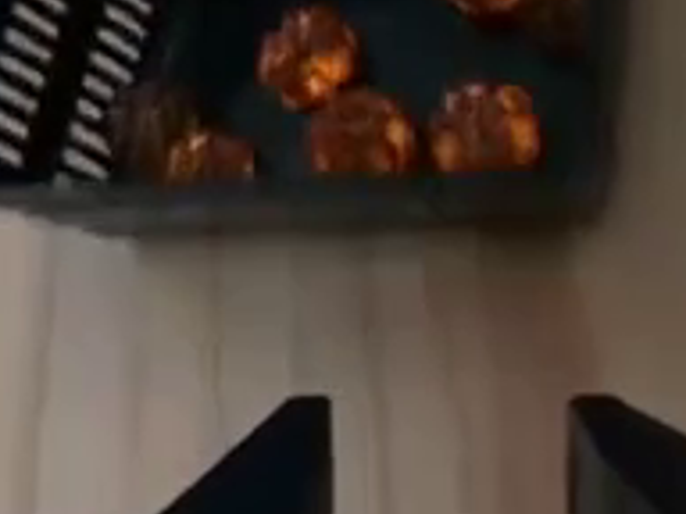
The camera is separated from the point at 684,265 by 21.5cm.
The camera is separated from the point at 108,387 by 27.3cm.
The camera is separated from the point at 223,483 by 8.4cm.
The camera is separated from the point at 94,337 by 28.1cm.
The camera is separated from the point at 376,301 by 24.6cm.
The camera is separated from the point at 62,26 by 27.8cm.
